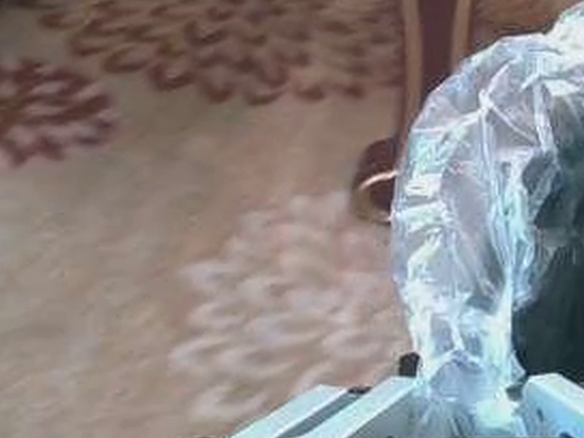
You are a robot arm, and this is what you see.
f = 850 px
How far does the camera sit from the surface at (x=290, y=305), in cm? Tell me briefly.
The surface at (x=290, y=305) is at a depth of 74 cm.
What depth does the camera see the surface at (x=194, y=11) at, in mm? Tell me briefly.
Relative to the camera, the surface at (x=194, y=11) sits at a depth of 1163 mm.
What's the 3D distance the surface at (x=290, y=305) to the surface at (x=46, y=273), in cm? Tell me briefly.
The Euclidean distance from the surface at (x=290, y=305) to the surface at (x=46, y=273) measures 20 cm.
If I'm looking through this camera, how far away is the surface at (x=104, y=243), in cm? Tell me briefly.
The distance from the camera to the surface at (x=104, y=243) is 77 cm.
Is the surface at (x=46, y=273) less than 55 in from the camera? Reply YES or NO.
YES
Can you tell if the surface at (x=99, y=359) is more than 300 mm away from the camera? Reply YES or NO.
YES
